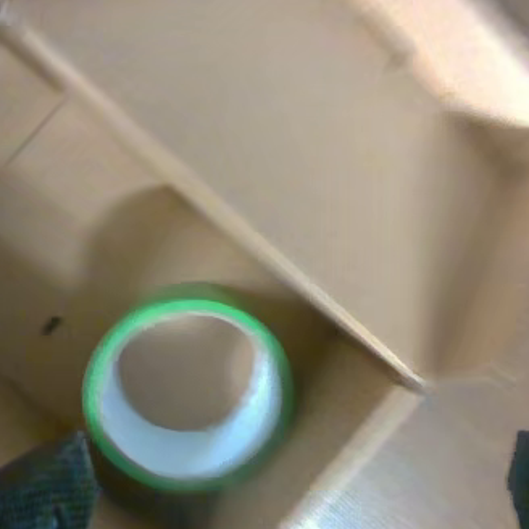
The distance between the lens and the green roll near [192, 460] is 9.9in.
The green roll near [192, 460] measures 3.6in across.
